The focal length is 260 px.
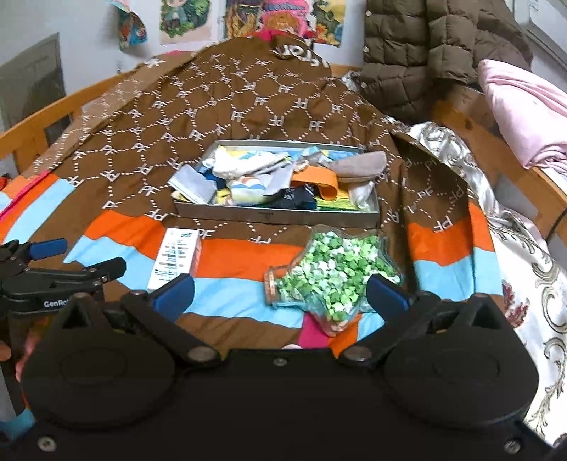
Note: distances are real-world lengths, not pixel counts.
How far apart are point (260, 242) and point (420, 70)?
2.134 feet

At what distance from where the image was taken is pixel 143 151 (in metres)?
0.550

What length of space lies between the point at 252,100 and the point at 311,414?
28.63 inches

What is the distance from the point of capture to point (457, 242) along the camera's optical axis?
350 mm

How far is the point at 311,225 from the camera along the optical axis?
0.469m

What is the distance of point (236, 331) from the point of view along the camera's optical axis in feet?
1.079

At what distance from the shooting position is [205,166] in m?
0.535

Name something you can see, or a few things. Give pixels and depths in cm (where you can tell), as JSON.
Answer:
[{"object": "pink blanket", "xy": [521, 106]}, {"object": "brown quilted jacket", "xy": [425, 50]}, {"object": "wooden bed rail", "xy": [523, 173]}, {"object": "small white carton", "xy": [174, 257], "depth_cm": 36.9}, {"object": "white patterned sheet", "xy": [532, 277]}, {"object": "brown patterned quilt", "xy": [220, 96], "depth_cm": 66.1}]

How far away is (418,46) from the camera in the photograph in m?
0.555

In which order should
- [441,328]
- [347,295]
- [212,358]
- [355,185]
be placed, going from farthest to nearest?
[355,185]
[347,295]
[441,328]
[212,358]

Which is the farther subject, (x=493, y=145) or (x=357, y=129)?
(x=357, y=129)

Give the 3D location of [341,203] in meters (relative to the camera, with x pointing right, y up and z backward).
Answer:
(0.103, 0.037, -0.491)

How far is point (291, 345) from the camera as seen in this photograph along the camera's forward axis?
1.036 ft

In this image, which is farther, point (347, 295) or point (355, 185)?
point (355, 185)

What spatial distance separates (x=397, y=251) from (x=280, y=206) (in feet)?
0.709

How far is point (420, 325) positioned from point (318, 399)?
4.3cm

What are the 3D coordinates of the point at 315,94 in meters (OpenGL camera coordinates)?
(0.083, 0.379, -0.712)

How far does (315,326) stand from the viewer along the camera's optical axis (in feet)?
1.098
